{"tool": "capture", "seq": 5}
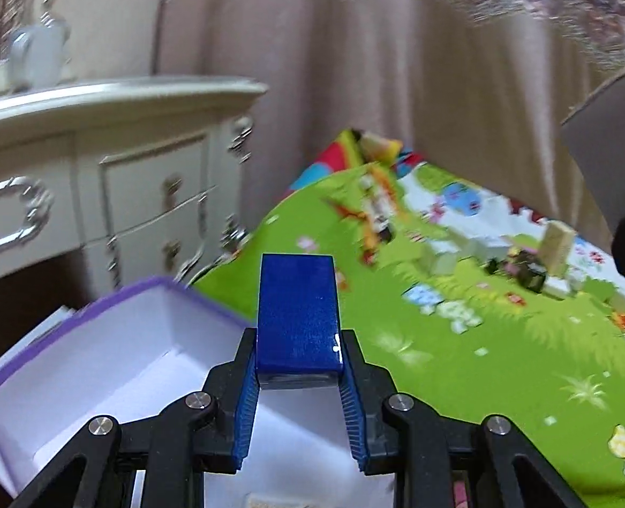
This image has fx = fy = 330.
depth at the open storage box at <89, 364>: 26.5 cm
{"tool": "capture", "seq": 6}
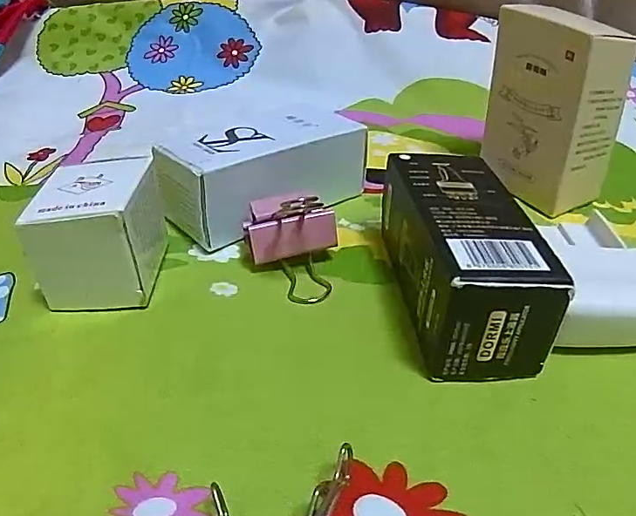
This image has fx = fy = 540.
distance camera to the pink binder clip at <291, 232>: 19.6 cm
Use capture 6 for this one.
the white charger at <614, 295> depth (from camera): 16.3 cm
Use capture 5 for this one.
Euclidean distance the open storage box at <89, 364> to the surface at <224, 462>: 29.2 cm
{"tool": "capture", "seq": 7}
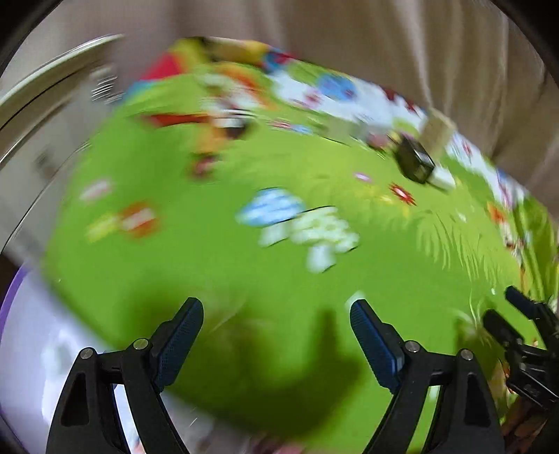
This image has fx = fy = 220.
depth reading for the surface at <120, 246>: 13.0 cm
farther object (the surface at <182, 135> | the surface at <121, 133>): The surface at <182, 135>
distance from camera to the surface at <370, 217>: 20.1 cm
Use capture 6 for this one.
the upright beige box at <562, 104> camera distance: 22.1 cm
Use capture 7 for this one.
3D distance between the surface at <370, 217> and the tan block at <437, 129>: 27.8 cm
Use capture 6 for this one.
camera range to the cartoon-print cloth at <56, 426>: 14.1 cm
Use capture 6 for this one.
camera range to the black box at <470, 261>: 14.4 cm
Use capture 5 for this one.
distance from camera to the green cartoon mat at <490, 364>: 29.6 cm
